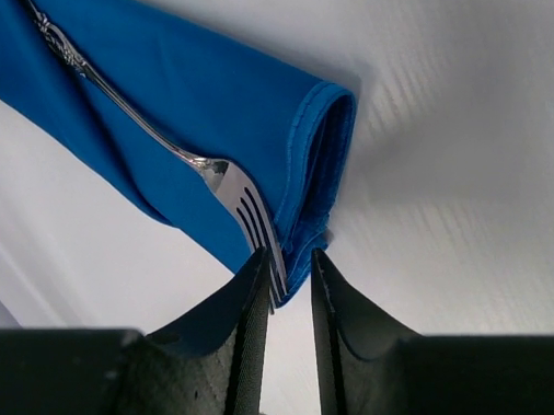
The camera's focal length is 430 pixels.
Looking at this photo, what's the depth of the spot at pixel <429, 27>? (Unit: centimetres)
About 11.2 centimetres from the camera.

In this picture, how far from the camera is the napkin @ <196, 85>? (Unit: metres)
Close to 0.159 metres.

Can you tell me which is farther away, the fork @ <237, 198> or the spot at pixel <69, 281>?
The spot at pixel <69, 281> sits farther back.

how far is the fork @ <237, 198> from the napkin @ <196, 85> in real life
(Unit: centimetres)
About 4.6 centimetres, straight-line.

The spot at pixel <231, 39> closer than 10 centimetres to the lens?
No.

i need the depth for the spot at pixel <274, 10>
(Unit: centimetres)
Somewhere near 13.8 centimetres.

